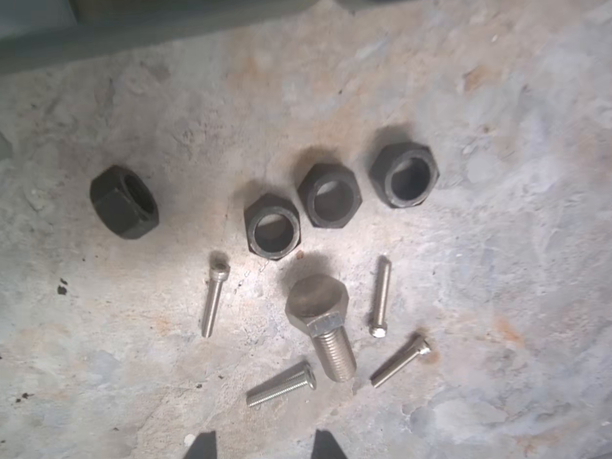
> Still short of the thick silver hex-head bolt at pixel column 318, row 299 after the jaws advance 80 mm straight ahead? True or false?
false
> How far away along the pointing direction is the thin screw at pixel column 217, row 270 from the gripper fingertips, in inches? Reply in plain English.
Moving straight along its axis, the tool tip reaches the level of the thin screw at pixel column 217, row 270 after 2.3 in.
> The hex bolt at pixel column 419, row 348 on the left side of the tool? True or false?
false
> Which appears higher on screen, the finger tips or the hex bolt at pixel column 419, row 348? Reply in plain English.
The hex bolt at pixel column 419, row 348 is higher in the picture.
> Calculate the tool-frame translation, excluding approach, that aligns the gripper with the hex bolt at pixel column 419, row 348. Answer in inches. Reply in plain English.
In the gripper frame, pointing the fingers straight at the hex bolt at pixel column 419, row 348 calls for a shift of 3.0 in right and 1.0 in down.
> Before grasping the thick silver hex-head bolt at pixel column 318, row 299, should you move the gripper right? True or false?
true
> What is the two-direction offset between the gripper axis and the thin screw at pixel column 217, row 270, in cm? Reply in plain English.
To center the thin screw at pixel column 217, row 270 on the tool axis, the gripper moves 2.0 cm left and 2.1 cm up.
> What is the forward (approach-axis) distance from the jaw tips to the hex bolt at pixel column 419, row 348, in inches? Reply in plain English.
The forward offset of the hex bolt at pixel column 419, row 348 from the gripper's fingertips along the gripper's pointing direction is 2.6 in.
